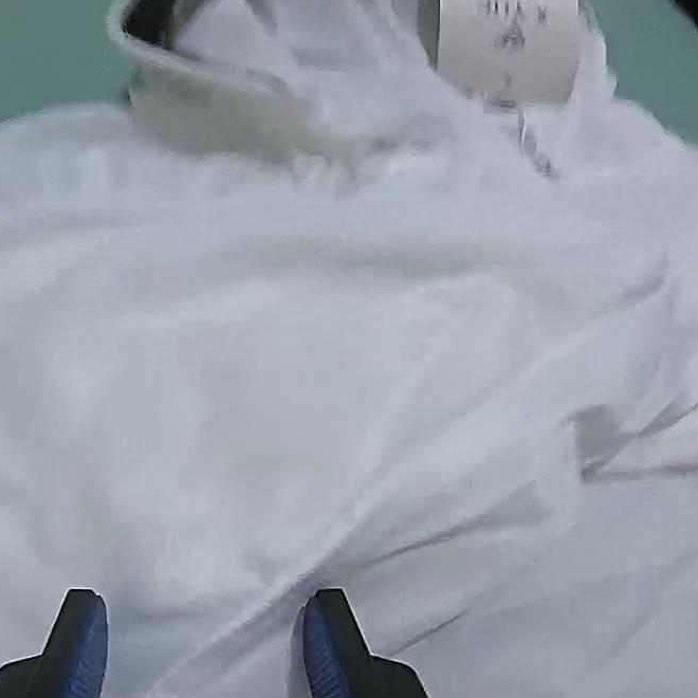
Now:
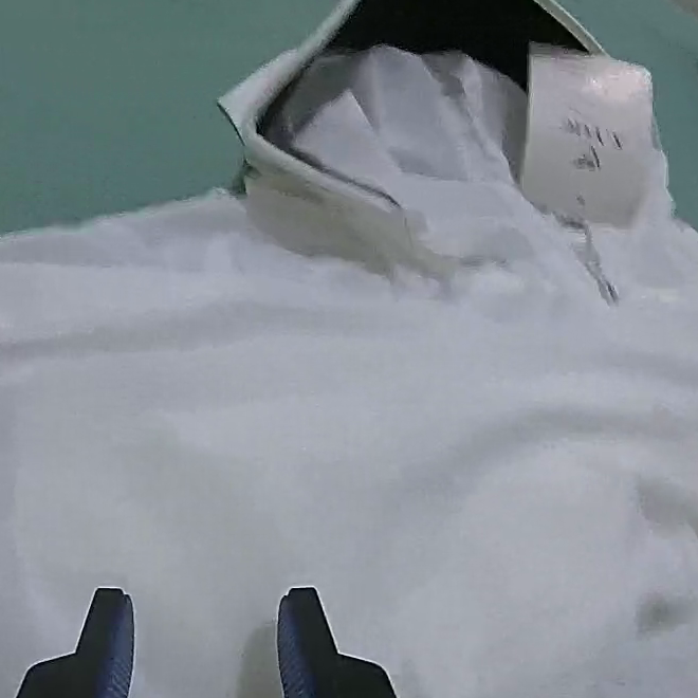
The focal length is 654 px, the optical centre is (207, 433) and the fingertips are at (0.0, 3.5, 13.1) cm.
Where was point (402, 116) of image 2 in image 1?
[303, 14]
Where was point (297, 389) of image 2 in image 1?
[186, 296]
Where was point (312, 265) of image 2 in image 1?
[201, 164]
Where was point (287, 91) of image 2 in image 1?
out of view
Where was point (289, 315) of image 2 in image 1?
[176, 216]
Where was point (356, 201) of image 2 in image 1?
[243, 91]
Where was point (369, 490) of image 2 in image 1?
[273, 397]
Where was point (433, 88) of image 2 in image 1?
out of view
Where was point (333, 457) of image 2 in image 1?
[229, 365]
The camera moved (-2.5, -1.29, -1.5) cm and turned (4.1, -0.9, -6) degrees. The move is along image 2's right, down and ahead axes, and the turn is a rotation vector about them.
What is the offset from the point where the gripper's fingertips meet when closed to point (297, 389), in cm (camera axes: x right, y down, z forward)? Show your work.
Same point in image 1: (186, 296)
Lens distortion: small
Without the rotation = (186, 296) rotated by (-4.1, 0.9, 6) degrees = (208, 343)
Disparity in x = 208 - 297 = -89 px
Pixels from centre = 208 - 207 = 1 px
Depth = (focal length · move right - pixels from centre · move ahead) / disparity = (654 · (-2.5) - 1 · (-1.5)) / (-89) = (-1635 - (-1.5)) / (-89) = -1633.5 / (-89) = 18.4 cm
Right of the camera = (x - centre x) · depth / focal length = (297 - 207) · 18.4 / 654 = 2.5 cm
Down from the camera = (y - centre y) · depth / focal length = (389 - 433) · 18.4 / 654 = -1.2 cm
From the fingertips = (right, down, depth) - fingertips = (2.5, -1.2, 18.4) - (0.0, 3.5, 13.1) = (2.5, -4.7, 5.3) cm
Is that point where the fingertips would close? no
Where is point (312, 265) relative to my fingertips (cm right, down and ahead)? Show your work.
Same point in image 1: (201, 164)
Lens distortion: noticeable, but triangulation still works here
Without the rotation = (201, 164) rotated by (-4.1, 0.9, 6) degrees = (236, 218)
Disparity in x = 236 - 312 = -76 px
Pixels from centre = 236 - 207 = 29 px
Depth = (focal length · move right - pixels from centre · move ahead) / disparity = (654 · (-2.5) - 29 · (-1.5)) / (-76) = (-1635 - (-43.5)) / (-76) = -1591.5 / (-76) = 20.9 cm
Right of the camera ≈ 3.5 cm
Down from the camera ≈ -5.5 cm
From the fingertips = (right, down, depth) - fingertips = (3.5, -5.5, 20.9) - (0.0, 3.5, 13.1) = (3.5, -9.0, 7.8) cm
Is that point where the fingertips would close? no
